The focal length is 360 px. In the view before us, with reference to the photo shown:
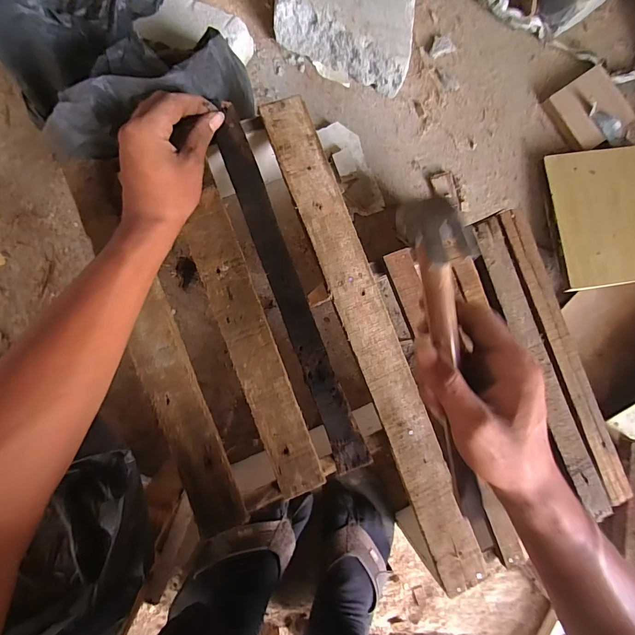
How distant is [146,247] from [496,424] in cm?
29.1

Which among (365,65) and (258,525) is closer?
(258,525)

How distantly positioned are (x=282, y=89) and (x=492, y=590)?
842 mm

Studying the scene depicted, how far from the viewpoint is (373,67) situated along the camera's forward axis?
54.0 centimetres

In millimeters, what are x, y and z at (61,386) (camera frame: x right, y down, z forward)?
(-162, 44, 230)

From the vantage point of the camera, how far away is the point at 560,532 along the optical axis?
23.7 cm

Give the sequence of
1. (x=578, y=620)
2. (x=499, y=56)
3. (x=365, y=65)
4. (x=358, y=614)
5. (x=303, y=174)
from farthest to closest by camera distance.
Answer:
(x=499, y=56) → (x=365, y=65) → (x=358, y=614) → (x=303, y=174) → (x=578, y=620)

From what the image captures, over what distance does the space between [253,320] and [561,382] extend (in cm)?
35.9

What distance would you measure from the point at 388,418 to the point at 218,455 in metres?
0.174

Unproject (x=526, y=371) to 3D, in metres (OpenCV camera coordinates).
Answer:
(0.133, 0.034, 0.231)

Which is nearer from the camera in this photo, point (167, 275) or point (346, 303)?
point (346, 303)

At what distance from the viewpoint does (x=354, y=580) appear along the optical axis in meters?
0.464

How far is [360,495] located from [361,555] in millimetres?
72

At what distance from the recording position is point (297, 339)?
35.9 cm

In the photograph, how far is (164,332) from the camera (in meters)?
0.346

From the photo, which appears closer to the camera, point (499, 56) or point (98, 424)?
point (98, 424)

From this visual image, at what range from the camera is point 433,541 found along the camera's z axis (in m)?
0.378

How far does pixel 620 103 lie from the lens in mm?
633

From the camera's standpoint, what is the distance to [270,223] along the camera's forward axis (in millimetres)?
356

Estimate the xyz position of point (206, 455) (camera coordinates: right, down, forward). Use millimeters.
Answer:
(-105, 130, 342)

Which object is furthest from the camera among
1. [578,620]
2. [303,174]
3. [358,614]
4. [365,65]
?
[365,65]

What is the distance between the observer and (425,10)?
23.33 inches

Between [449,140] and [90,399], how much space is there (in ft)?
2.000
